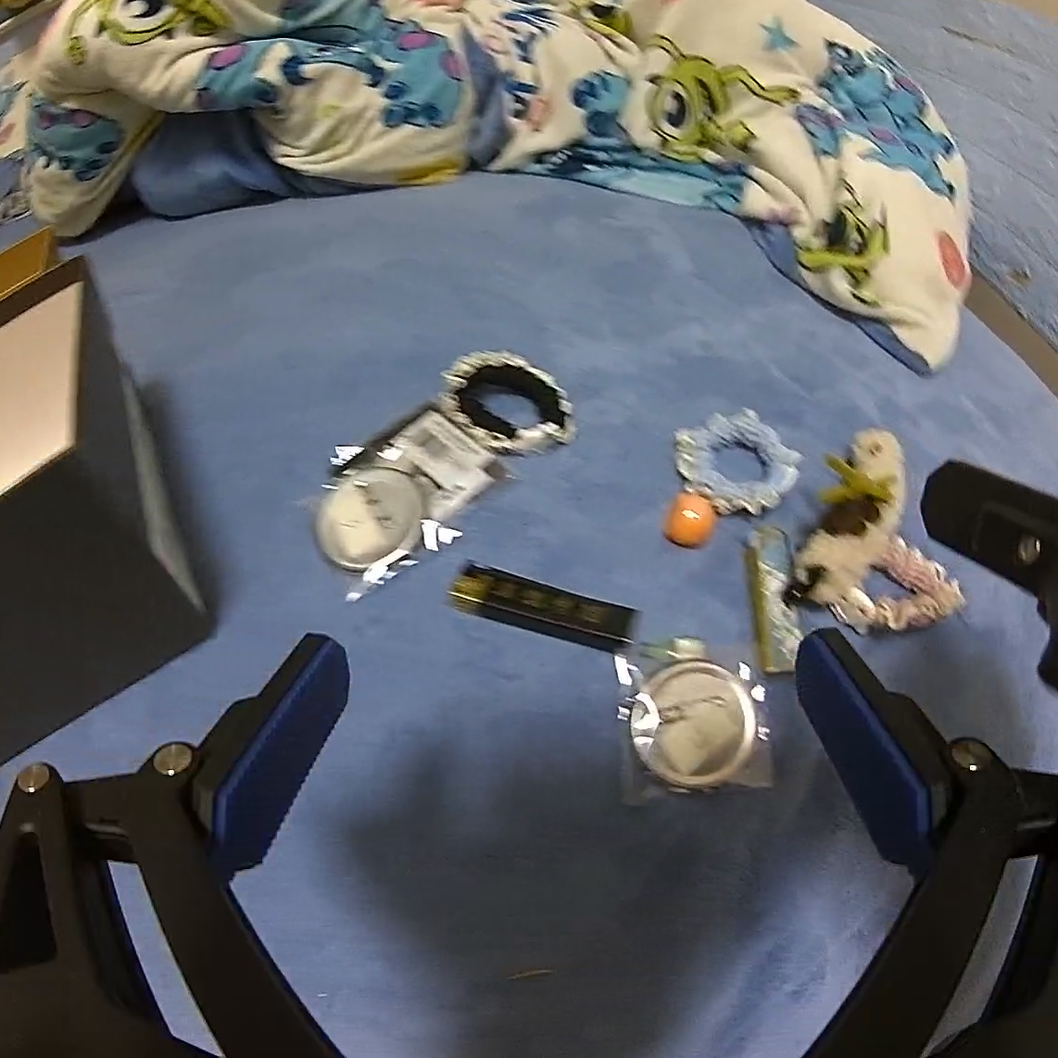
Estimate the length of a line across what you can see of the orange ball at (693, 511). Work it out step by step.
Actual size ≈ 2.8 cm
Edges: (680, 547), (702, 491)
Apparent size = √((702 − 680)² + (547 − 491)²) = 60 px
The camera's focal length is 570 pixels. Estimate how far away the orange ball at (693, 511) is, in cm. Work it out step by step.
Depth = focal length × actual size / apparent size = 570 × 2.8 / 60 = 26.6 cm
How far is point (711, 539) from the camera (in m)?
0.270
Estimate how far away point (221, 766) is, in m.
0.064
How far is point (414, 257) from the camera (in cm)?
44.5
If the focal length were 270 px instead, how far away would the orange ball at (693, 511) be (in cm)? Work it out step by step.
Depth = focal length × actual size / apparent size = 270 × 2.8 / 60 = 12.6 cm
